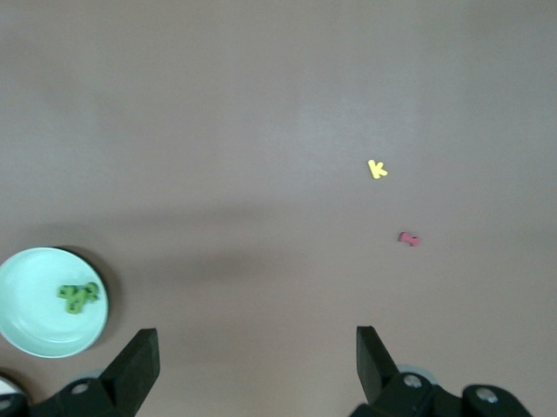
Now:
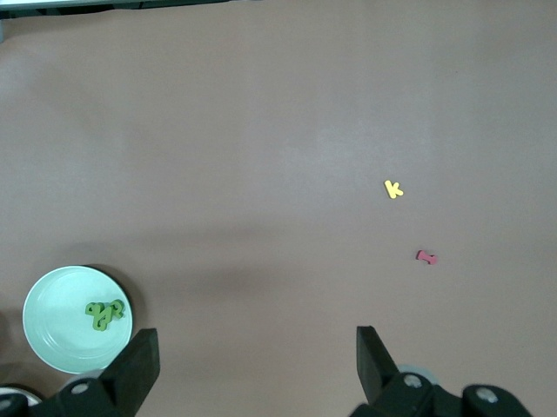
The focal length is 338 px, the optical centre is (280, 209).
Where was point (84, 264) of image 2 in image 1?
[55, 246]
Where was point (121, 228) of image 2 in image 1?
[93, 208]
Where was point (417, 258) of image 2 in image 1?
[399, 240]
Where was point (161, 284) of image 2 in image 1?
[137, 266]
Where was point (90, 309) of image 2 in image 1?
[62, 292]
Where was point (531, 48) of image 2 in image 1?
[522, 22]
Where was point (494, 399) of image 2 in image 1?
on the gripper
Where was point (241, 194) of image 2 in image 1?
[219, 173]
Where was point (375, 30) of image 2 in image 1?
[361, 0]
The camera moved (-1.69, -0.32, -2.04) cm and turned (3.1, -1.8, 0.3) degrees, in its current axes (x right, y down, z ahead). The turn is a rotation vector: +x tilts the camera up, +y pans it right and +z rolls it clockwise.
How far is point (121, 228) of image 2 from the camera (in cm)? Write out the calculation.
Same point in image 1: (93, 208)
Lens distortion: small
Corrected for the turn = (93, 208) rotated by (-3.1, 1.8, -0.3) degrees = (106, 227)
Disparity in x = 106 − 121 = -15 px
Pixels from centre = 106 − 280 = -174 px
Depth = (focal length × move right − pixels from centre × move ahead) / disparity = (338 × (-1.69) − (-174) × (-2.04)) / (-15) = (-571.22 − 354.96) / (-15) = -926.18 / (-15) = 61.7 cm
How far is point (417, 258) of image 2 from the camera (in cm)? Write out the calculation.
Same point in image 1: (399, 240)
Lens distortion: small
Corrected for the turn = (399, 240) rotated by (-3.1, 1.8, -0.3) degrees = (412, 258)
Disparity in x = 412 − 417 = -5 px, too small to triangulate
Estimated depth ≈ 60.0 cm
